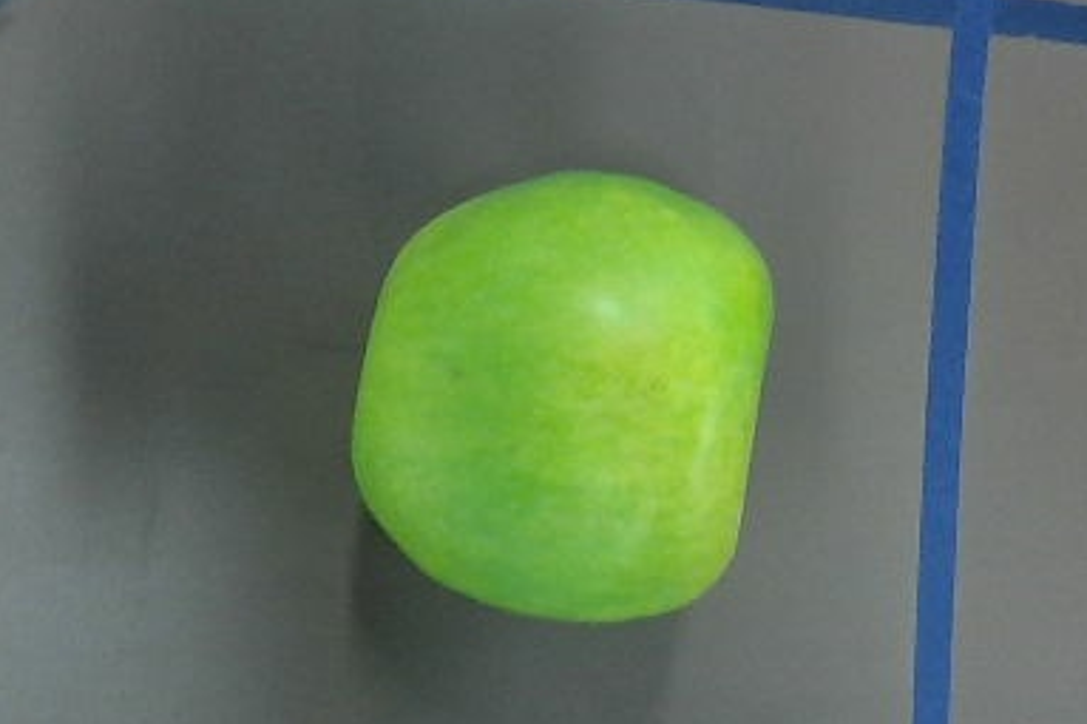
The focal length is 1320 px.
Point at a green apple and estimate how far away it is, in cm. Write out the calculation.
Pixel: (571, 327)
Endpoints: (525, 611), (594, 173)
Size in pixels = √((594 - 525)² + (611 - 173)²) = 443 px
Physical size ≈ 7.7 cm
Distance from the camera = focal length · physical size / size in pixels = 1320 · 7.7 / 443 = 22.9 cm
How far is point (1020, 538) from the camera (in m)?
0.319
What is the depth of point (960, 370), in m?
0.313
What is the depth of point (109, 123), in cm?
25.9
